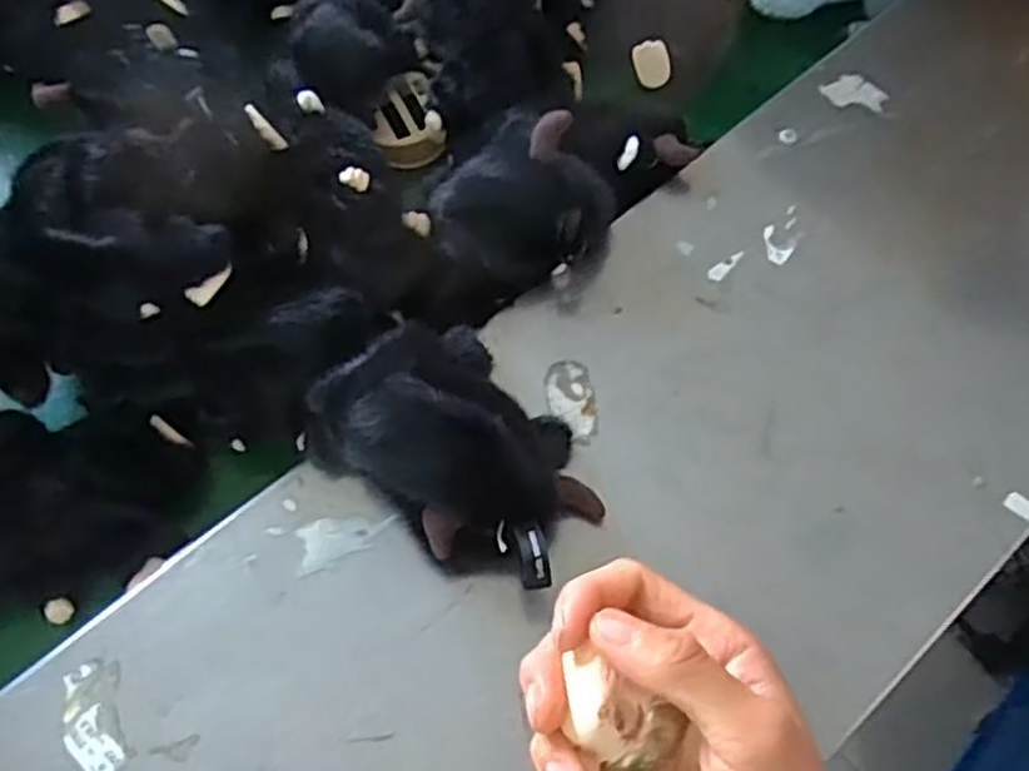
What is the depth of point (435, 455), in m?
0.348
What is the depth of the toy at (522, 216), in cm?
42.6
